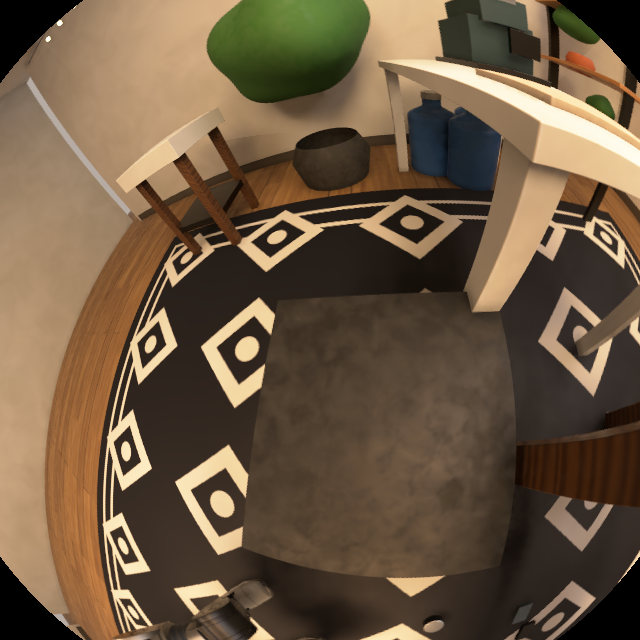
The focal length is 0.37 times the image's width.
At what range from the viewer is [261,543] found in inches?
10.67

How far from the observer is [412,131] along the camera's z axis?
991 millimetres

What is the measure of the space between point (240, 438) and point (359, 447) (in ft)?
1.901

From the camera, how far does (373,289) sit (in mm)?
880

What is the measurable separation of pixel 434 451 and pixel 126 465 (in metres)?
1.371

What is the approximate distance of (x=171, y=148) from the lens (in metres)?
0.662

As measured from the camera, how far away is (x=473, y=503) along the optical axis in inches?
8.99

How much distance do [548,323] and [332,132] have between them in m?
1.640

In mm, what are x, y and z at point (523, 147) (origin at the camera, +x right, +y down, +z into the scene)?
(171, -145, 111)

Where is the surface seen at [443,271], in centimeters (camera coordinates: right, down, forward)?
(47.9, -18.8, 83.4)

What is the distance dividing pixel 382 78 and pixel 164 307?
207.3 cm

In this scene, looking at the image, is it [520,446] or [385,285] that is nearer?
[520,446]

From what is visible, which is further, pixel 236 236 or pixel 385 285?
pixel 236 236

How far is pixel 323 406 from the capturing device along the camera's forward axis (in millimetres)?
369

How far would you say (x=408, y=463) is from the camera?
0.292 meters

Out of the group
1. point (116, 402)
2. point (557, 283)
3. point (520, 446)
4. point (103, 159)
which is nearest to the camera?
point (520, 446)

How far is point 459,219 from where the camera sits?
3.068ft

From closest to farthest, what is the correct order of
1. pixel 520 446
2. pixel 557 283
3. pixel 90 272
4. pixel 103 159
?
1. pixel 520 446
2. pixel 557 283
3. pixel 103 159
4. pixel 90 272

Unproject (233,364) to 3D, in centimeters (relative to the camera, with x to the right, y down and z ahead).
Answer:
(-33.9, 17.4, 88.8)

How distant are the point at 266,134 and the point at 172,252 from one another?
46.88 inches

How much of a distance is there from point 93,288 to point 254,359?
107.15 inches

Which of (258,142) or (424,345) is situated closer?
(424,345)

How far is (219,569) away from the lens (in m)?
0.485
